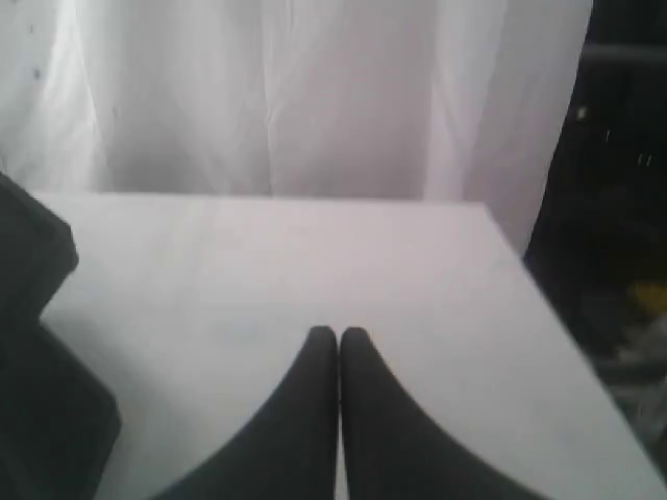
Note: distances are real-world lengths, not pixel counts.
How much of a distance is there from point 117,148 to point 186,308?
0.294m

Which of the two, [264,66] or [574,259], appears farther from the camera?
[574,259]

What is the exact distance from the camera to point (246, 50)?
599mm

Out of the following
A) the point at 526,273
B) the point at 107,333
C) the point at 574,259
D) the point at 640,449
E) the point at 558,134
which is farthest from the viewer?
the point at 574,259

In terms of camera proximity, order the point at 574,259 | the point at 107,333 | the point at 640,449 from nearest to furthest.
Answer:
the point at 640,449, the point at 107,333, the point at 574,259

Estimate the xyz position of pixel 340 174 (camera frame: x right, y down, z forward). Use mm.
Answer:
(11, -72, 669)

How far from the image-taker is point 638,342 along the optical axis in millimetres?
1254

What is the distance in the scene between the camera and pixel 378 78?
613 mm

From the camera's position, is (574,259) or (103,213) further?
(574,259)

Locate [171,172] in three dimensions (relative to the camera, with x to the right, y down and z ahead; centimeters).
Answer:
(-20.9, -7.4, 67.0)

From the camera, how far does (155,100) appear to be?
625mm

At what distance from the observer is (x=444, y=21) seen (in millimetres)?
588

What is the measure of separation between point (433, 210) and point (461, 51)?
189 mm

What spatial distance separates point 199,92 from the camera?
24.43 inches

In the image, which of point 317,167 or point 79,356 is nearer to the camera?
point 79,356

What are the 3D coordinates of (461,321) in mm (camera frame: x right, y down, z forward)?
(116, 83, 462)

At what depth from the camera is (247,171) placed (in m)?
0.668

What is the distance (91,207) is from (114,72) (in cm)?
16.2

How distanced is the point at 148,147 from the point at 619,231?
1719 millimetres

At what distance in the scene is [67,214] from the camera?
587 millimetres

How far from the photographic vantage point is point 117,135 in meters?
0.645

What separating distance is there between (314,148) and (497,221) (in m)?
0.270

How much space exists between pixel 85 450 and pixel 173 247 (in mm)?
255
